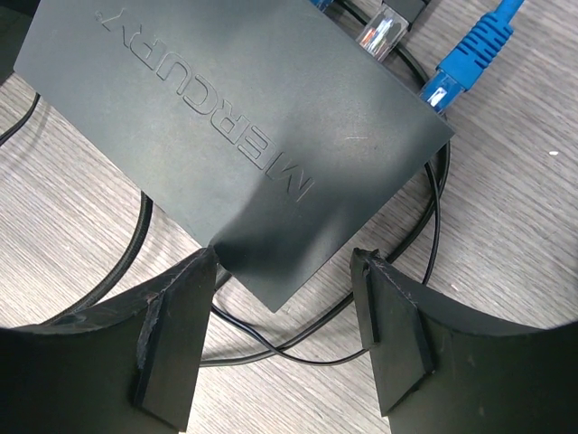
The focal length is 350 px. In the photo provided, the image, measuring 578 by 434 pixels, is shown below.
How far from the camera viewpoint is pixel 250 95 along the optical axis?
0.13m

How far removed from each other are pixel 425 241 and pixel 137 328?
0.12m

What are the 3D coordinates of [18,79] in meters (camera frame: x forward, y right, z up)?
(0.196, -0.152, 0.077)

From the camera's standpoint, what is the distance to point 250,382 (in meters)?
0.19

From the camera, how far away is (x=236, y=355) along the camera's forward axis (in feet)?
0.62

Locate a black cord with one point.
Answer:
[411,238]

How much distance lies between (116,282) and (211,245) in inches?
3.18

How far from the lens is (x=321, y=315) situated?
170mm

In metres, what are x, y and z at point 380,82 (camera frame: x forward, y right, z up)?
(0.115, 0.029, 0.044)

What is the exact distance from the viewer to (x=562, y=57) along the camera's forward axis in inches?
4.97

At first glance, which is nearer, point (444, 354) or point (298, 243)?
point (444, 354)

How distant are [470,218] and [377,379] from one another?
0.08 m

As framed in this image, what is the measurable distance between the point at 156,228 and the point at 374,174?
0.12m

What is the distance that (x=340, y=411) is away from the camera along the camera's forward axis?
6.96 inches

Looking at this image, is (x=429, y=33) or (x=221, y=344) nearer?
(x=429, y=33)

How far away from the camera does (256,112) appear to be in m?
0.13

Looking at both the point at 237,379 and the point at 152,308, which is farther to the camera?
the point at 237,379

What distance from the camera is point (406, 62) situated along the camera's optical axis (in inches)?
5.49
